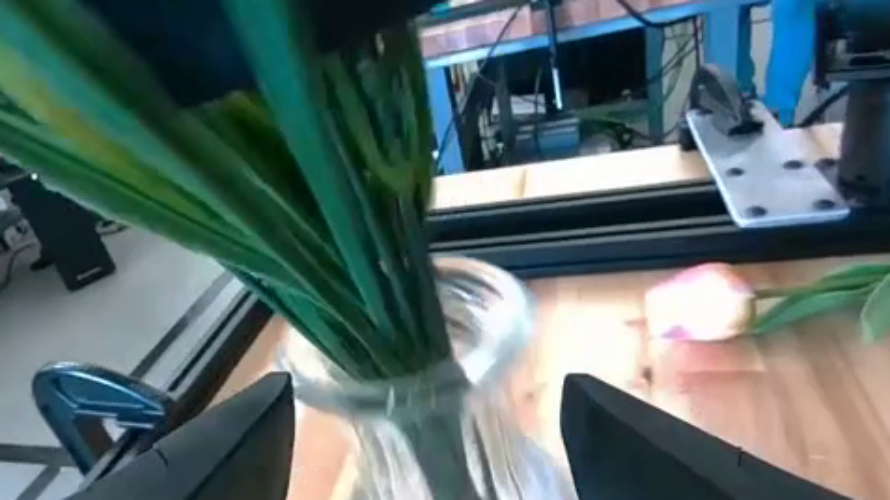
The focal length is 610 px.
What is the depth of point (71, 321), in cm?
266.3
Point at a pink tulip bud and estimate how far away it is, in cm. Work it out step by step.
Position in the image: (698, 305)
Edge pixels: (699, 265), (699, 340)
Size in pixels = 340 - 265 = 75 px
Physical size ≈ 3.4 cm
Depth = focal length × physical size / size in pixels = 610 × 3.4 / 75 = 27.7 cm
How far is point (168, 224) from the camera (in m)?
0.09
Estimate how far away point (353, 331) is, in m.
0.11
